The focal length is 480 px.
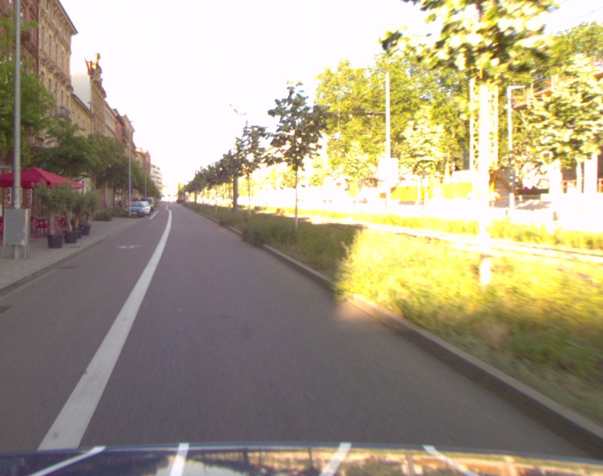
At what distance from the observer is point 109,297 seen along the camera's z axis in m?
8.00

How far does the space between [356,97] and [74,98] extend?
37356mm

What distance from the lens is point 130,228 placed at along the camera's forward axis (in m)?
26.3

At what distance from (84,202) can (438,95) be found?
2420 inches

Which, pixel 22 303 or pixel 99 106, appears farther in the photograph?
pixel 99 106

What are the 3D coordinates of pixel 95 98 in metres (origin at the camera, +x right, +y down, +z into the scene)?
(-27.42, -18.38, 57.47)

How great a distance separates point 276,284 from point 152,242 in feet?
33.4

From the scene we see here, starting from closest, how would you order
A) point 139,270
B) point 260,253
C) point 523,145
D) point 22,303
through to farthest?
point 22,303
point 139,270
point 260,253
point 523,145

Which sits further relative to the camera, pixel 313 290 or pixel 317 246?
pixel 317 246

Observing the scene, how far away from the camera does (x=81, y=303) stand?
7.46 metres

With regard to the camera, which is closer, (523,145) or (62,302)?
(62,302)

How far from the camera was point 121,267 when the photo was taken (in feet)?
38.1

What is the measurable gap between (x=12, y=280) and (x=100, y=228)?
16.7 m

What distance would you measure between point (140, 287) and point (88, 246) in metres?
7.52

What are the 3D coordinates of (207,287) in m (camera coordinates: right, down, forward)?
(-1.86, 0.94, 8.89)

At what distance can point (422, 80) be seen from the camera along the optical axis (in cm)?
6984

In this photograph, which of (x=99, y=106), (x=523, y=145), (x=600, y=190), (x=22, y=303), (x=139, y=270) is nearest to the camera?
(x=22, y=303)

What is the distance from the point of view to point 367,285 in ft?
24.3

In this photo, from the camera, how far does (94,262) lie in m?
12.5

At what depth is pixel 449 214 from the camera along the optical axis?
28306 mm

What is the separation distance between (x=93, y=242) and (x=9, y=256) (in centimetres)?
468

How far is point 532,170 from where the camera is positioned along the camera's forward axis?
86237 millimetres

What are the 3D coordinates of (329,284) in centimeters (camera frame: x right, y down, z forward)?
(33, 80, 875)
